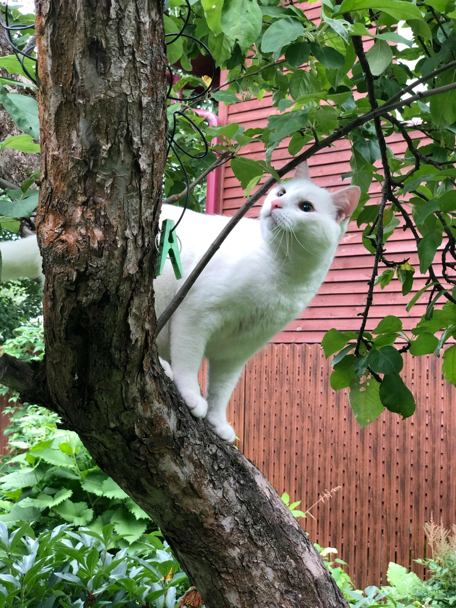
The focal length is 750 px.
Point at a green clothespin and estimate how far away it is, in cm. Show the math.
Position in the image: (168, 249)
Edges: (166, 219), (176, 278)
Span in pixels = sqrt((176 - 166)**2 + (278 - 219)**2) = 60 px
Actual span ~ 7.2 cm
Distance from the camera = focal length * actual span / span in pixels = 750 * 7.2 / 60 = 90.0 cm
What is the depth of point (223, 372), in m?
1.288
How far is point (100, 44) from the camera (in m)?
0.739
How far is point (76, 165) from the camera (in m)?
0.767
